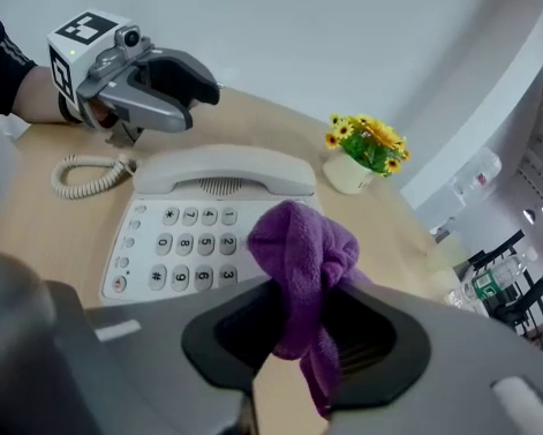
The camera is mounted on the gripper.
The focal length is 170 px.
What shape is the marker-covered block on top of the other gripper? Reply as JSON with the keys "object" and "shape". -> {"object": "marker block", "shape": "cube"}
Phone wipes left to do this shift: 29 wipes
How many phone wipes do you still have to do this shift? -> 29 wipes
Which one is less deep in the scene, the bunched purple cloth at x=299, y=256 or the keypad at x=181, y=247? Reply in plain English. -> The bunched purple cloth, by the look of it.
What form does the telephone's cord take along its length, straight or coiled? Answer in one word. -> Coiled
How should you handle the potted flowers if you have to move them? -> Grip the pot gently, keep upright
